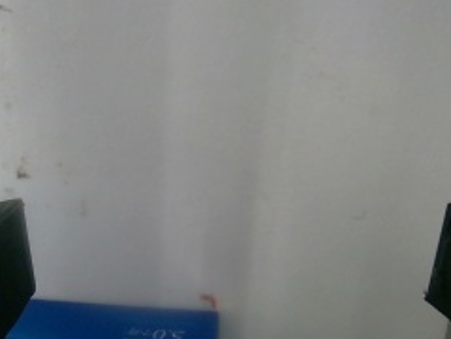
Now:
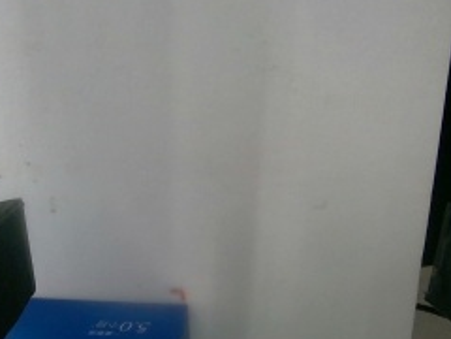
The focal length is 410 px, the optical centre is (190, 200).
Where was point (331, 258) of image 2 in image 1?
[368, 269]
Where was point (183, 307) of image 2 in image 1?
[214, 315]
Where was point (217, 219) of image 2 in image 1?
[253, 226]
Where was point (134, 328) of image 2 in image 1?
[168, 336]
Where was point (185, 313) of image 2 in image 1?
[216, 321]
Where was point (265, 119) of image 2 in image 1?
[309, 127]
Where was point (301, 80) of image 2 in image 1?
[349, 87]
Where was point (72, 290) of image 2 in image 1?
[99, 294]
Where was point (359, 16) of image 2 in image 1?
[413, 23]
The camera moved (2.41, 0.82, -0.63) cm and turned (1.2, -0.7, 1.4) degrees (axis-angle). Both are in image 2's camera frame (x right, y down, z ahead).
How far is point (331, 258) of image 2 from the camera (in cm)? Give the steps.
In image 1: (368, 269)
Lens distortion: small
Corrected for the turn = (368, 269) rotated by (-1.2, 0.7, -1.4) degrees = (376, 274)
Shift in x = 376 − 331 = 45 px
Pixels from centre = 376 − 190 = 186 px
Depth = (focal length × move right − pixels from centre × move ahead) ÷ shift = (410 × 2.41 − 186 × (-0.63)) ÷ 45 = (988.1 − (-117.18)) ÷ 45 = 1105.28 ÷ 45 = 24.6 cm
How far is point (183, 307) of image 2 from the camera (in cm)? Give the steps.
In image 1: (214, 315)
Lens distortion: small
Corrected for the turn = (214, 315) rotated by (-1.2, 0.7, -1.4) degrees = (222, 324)
Shift in x = 222 − 183 = 39 px
Pixels from centre = 222 − 190 = 32 px
Depth = (focal length × move right − pixels from centre × move ahead) ÷ shift = (410 × 2.41 − 32 × (-0.63)) ÷ 39 = (988.1 − (-20.16)) ÷ 39 = 1008.26 ÷ 39 = 25.9 cm
